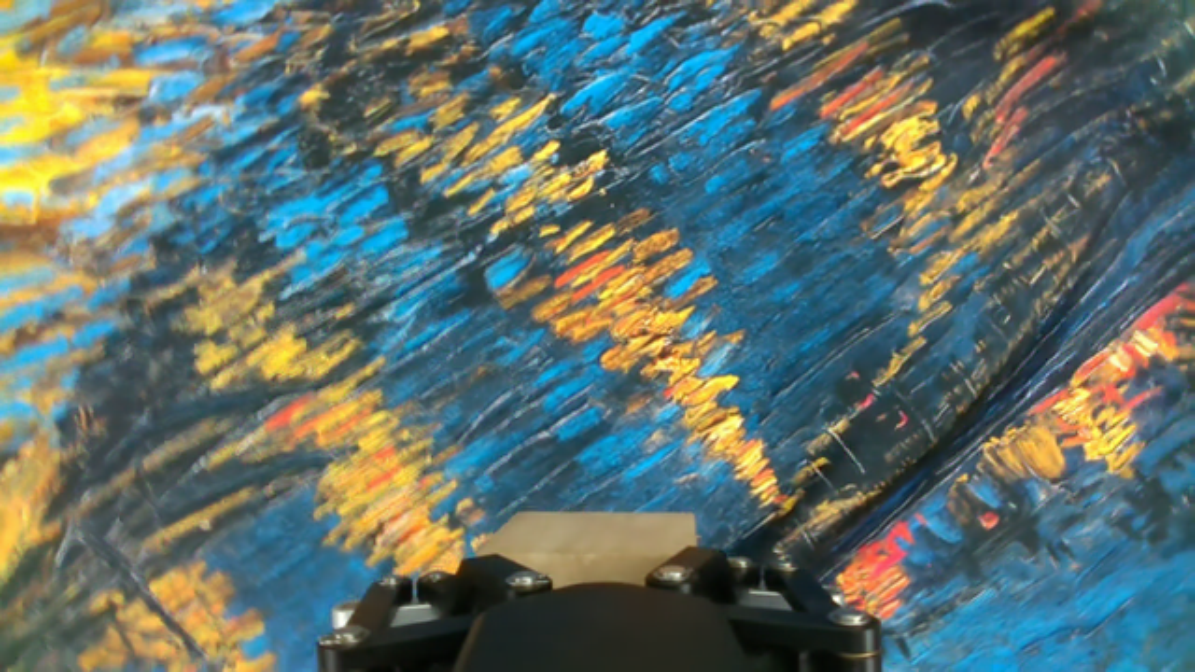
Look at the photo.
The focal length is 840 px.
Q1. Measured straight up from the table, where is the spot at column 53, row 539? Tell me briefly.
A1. It's 0.0 centimeters up.

